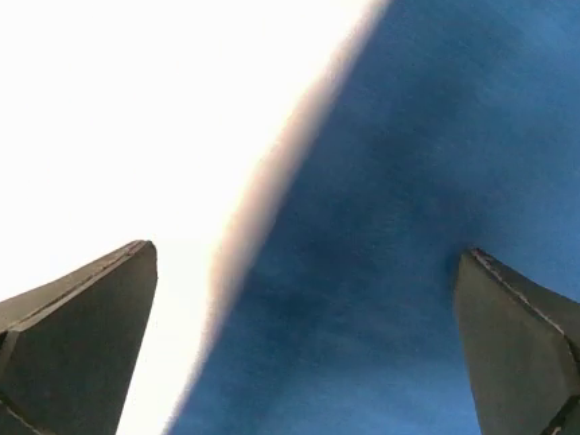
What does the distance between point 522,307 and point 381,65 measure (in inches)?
2.59

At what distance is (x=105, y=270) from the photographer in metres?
0.121

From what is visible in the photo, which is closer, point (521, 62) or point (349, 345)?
point (521, 62)

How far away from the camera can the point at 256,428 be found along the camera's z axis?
0.189m

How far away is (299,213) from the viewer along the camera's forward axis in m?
0.148

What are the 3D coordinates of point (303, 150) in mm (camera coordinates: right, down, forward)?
(4, -18, 140)

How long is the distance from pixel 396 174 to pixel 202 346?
86mm

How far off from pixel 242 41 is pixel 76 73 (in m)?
0.046

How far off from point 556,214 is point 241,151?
0.087m

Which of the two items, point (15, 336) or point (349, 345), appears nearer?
point (15, 336)

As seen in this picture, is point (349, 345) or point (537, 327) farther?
point (349, 345)

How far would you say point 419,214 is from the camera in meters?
0.144

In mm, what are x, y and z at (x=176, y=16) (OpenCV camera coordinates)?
(-27, -49, 128)

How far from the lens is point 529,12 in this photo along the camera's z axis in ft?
0.382

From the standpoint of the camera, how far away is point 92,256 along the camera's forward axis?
165 mm

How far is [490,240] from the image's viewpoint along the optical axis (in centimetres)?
14.4

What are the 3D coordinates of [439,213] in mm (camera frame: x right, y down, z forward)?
(41, -1, 143)

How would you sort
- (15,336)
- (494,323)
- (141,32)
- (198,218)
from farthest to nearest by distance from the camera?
(198,218), (141,32), (494,323), (15,336)

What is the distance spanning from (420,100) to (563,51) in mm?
35

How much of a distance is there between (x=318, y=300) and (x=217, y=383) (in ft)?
0.163

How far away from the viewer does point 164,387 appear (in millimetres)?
187

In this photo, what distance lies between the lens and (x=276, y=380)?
0.178 m

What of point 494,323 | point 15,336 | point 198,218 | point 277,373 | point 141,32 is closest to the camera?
point 15,336
